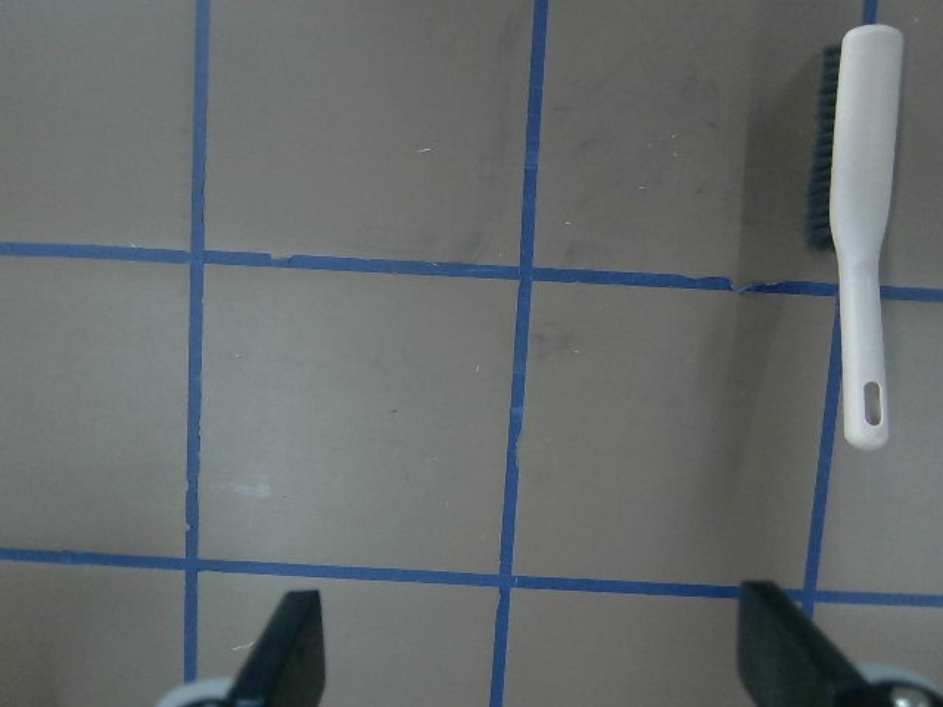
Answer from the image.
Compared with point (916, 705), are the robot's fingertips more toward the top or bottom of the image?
top
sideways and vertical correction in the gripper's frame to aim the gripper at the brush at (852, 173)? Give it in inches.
right 9.2 in / up 5.8 in
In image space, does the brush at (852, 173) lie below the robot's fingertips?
no
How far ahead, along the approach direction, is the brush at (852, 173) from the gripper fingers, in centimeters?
about 30.6 cm
